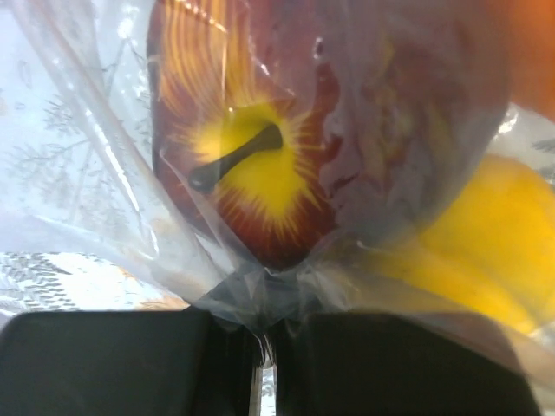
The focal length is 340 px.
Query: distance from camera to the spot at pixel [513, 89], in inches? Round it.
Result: 4
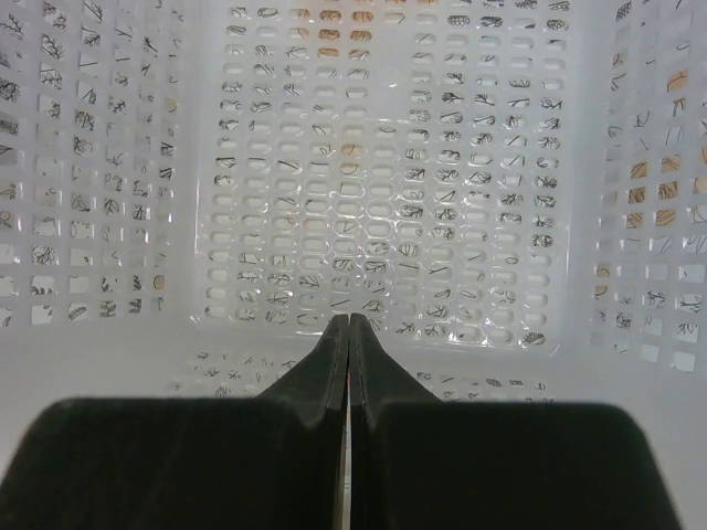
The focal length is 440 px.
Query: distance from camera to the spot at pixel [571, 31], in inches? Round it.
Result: 8
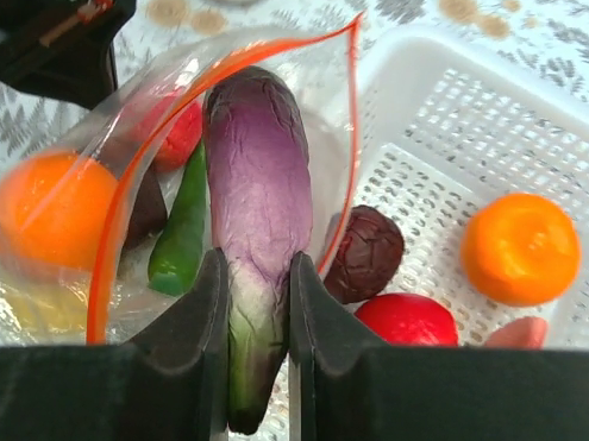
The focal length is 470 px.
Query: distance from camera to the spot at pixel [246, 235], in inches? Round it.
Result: 5
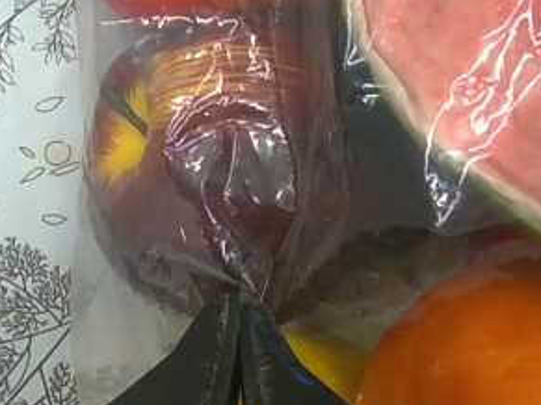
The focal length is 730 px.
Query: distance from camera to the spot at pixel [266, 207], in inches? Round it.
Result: 6
